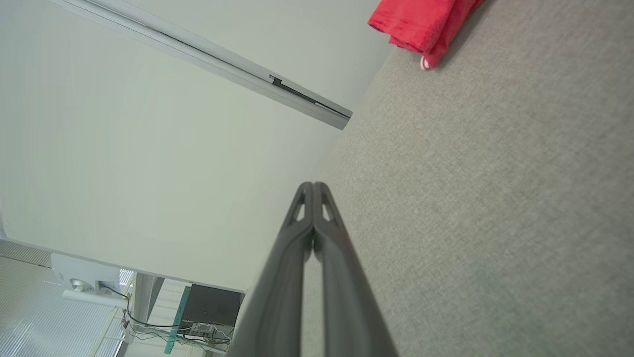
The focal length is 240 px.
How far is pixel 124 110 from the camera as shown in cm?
66.4

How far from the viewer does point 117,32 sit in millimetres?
559

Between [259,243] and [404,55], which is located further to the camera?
[259,243]

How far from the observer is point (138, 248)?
0.984m

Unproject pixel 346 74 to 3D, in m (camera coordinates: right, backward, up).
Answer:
(0.084, -0.655, 0.274)

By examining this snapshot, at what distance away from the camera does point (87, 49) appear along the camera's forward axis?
57.1cm

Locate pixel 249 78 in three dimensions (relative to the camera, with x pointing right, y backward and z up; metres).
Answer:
(-0.177, -0.645, 0.259)

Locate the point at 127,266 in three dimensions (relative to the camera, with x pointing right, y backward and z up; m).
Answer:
(-0.826, -1.038, -0.399)

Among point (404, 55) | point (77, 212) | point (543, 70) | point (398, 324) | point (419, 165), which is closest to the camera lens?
point (543, 70)

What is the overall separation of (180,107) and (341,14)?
490 mm

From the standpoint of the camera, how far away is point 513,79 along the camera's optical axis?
0.513 feet

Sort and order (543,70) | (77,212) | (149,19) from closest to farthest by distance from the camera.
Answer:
(543,70) < (149,19) < (77,212)

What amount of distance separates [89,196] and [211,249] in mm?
468

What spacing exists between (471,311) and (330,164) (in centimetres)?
30.1

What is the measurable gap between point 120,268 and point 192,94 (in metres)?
0.855

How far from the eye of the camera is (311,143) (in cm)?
76.1

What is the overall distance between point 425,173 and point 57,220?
128.6 cm

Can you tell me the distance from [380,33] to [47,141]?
1008mm

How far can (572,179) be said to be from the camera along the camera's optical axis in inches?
4.47

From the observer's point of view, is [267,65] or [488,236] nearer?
[488,236]

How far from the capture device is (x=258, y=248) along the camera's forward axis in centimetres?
103.9

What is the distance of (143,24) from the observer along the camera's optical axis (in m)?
0.560

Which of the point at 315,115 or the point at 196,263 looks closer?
the point at 315,115
